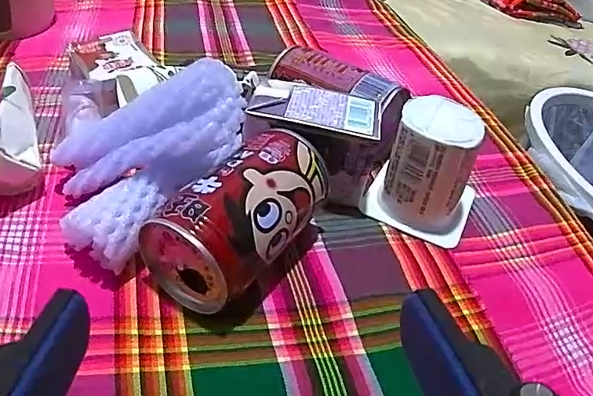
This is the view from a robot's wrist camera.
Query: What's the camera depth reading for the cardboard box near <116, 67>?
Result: about 30.2 centimetres
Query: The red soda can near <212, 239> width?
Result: about 4.6 centimetres
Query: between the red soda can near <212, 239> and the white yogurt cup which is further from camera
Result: the white yogurt cup
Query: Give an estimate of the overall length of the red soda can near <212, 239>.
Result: about 9.6 centimetres
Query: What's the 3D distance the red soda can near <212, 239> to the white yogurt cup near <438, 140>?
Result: about 12.1 centimetres
